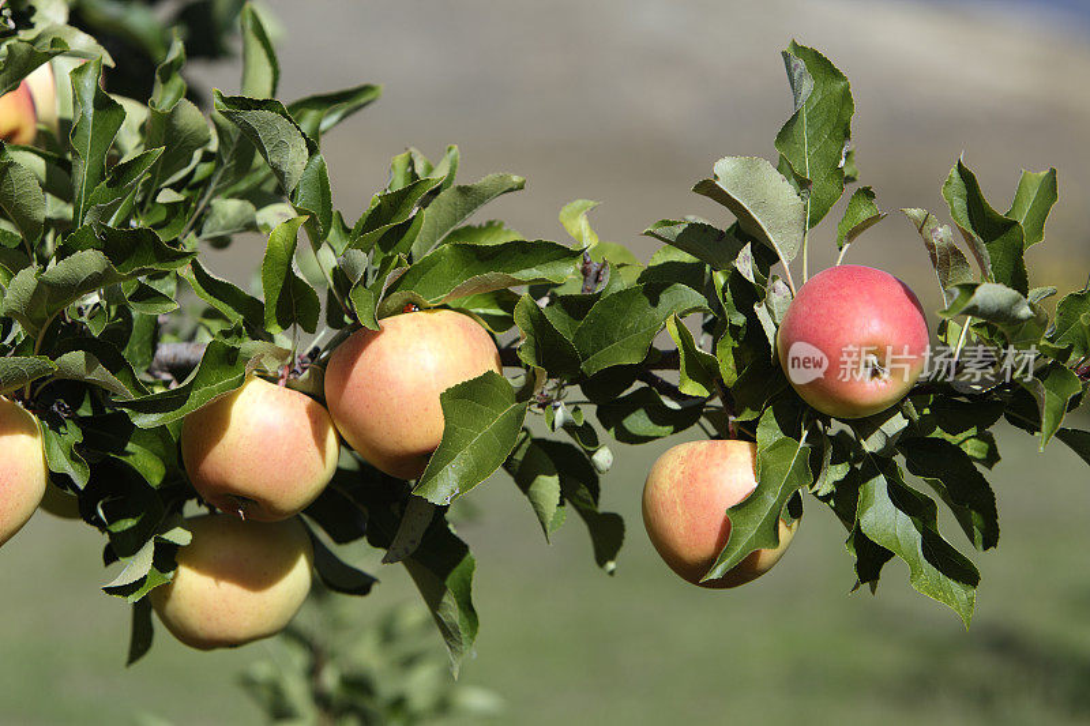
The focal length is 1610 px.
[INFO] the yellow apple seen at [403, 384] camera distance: 65.4 cm
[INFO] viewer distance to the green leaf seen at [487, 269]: 67.6 cm
